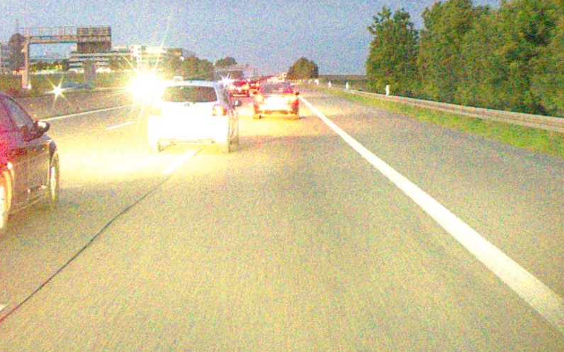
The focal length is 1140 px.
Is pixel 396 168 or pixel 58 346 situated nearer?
pixel 58 346

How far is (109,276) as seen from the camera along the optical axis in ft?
30.2

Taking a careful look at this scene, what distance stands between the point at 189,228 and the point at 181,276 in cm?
295

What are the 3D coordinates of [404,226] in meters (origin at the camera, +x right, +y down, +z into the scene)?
(1.34, 0.52, 12.49)

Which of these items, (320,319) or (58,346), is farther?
(320,319)

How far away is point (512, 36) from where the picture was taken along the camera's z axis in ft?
141

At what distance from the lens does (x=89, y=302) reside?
26.4 ft

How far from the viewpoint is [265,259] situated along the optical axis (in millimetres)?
10059

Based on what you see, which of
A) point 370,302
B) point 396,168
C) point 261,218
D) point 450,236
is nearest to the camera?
point 370,302

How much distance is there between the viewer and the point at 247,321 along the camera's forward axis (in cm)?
753

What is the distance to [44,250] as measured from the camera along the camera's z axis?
10.5 m

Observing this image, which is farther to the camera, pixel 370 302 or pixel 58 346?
pixel 370 302

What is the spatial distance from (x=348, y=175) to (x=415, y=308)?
37.5 feet

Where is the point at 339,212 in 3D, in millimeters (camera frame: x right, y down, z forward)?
(693, 419, 13818)

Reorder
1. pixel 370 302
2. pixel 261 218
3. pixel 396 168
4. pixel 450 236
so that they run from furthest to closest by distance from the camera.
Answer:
pixel 396 168 > pixel 261 218 > pixel 450 236 > pixel 370 302

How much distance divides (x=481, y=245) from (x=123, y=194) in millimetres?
6390

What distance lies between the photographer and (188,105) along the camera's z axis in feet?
75.2

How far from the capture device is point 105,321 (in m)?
7.49

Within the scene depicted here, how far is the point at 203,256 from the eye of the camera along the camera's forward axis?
404 inches

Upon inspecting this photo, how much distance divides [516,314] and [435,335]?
0.89 metres

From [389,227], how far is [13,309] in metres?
5.39

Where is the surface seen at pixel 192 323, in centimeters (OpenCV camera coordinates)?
(-57, 90, 740)

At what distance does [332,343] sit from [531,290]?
2295mm
